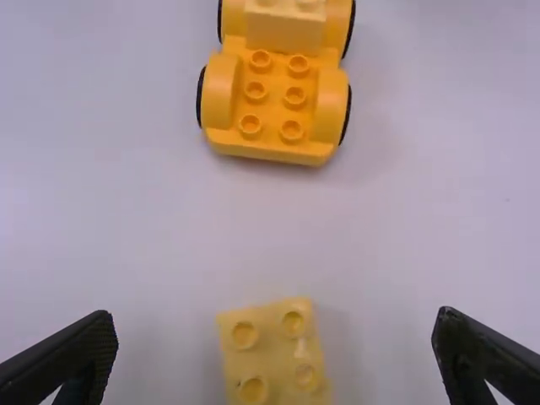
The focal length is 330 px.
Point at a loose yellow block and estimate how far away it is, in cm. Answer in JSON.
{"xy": [274, 355], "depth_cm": 10.6}
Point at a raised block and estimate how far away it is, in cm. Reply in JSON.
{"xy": [287, 29], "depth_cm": 13.2}
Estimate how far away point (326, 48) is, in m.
0.146
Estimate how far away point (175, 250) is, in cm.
13.4
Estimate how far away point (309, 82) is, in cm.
13.7
